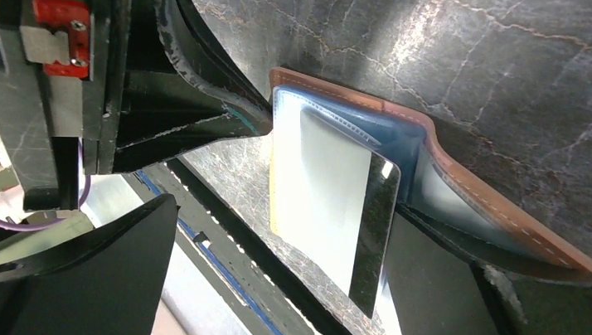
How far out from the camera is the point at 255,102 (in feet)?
0.503

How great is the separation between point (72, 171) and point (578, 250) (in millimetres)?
163

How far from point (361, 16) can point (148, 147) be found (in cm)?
9.8

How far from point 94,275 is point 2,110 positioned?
41 millimetres

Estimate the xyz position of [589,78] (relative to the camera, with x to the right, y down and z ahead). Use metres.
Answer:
(0.072, -0.022, 0.090)

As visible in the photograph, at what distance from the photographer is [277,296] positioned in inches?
10.96

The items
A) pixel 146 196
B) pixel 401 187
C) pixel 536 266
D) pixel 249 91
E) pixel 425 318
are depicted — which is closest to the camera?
pixel 536 266

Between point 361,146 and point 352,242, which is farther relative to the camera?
point 352,242

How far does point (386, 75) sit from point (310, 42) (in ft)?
0.118

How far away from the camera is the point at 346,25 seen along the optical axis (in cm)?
13.0

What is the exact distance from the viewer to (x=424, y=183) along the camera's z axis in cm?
12.7

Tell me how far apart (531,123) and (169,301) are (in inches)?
23.24

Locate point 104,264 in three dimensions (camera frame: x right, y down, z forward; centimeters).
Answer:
(-4.7, 2.4, 8.6)

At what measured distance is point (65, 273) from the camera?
0.232 ft

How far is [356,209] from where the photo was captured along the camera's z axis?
0.143 meters

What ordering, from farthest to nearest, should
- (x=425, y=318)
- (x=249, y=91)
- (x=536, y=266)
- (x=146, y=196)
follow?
(x=146, y=196) → (x=249, y=91) → (x=425, y=318) → (x=536, y=266)

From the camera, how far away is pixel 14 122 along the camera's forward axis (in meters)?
0.076

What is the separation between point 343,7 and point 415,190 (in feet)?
0.230

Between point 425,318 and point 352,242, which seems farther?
point 352,242

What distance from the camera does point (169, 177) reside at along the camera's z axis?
1.077 ft

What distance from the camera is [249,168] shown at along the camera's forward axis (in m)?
0.222

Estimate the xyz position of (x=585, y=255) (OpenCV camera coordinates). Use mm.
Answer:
(86, 26, 110)

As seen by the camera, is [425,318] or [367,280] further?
[367,280]
